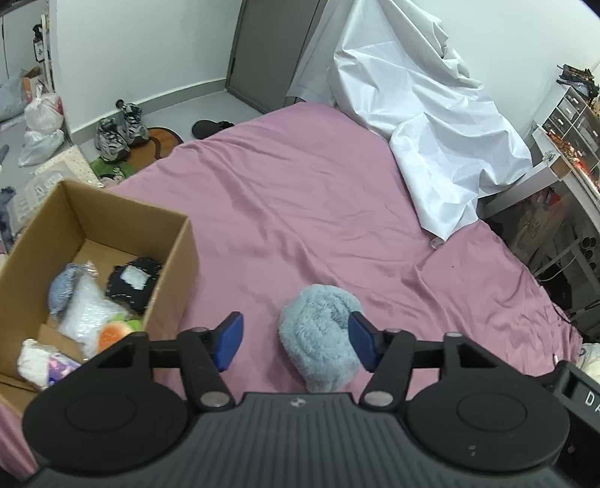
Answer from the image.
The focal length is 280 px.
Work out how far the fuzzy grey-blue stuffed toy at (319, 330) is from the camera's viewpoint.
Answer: Approx. 21 cm.
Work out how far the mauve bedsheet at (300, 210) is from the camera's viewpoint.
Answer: Approx. 36 cm.
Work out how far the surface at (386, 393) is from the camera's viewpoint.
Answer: Approx. 6 cm.
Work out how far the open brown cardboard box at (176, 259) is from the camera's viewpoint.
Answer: Approx. 20 cm.
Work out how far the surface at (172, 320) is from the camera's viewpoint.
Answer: Approx. 21 cm.
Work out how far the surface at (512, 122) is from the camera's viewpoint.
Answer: Approx. 62 cm.
